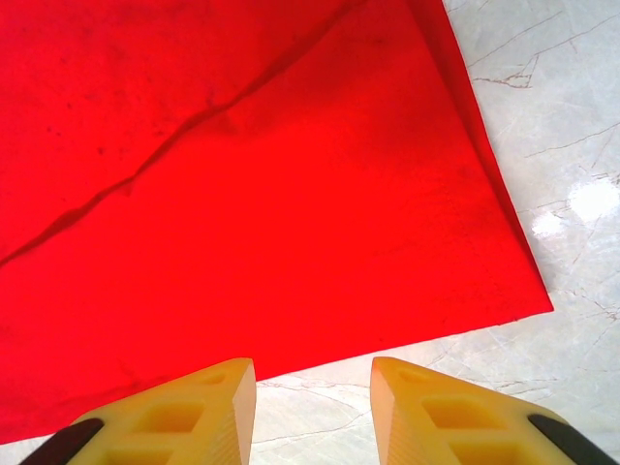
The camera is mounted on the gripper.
depth from camera for the point at x=590, y=293
Answer:
0.148 m.
Determine the additional camera distance of the point at x=119, y=125 over the point at x=589, y=110.
Answer:
0.046 m.
Am I right that the point at x=527, y=296 is closer to the camera than the point at x=376, y=326, or not?
Answer:
Yes.
What distance is the point at x=86, y=228 from the camera at?
Answer:
0.196 m.
Calculate the distance from the point at x=376, y=326 to the point at x=590, y=293.
Answer:
0.087 m.
Say the depth of the point at x=614, y=214.
Answer:
0.134 m.
If you stretched a string from the point at x=119, y=125 straight to the point at x=614, y=214, how long would it be?
Answer:
0.201 m.
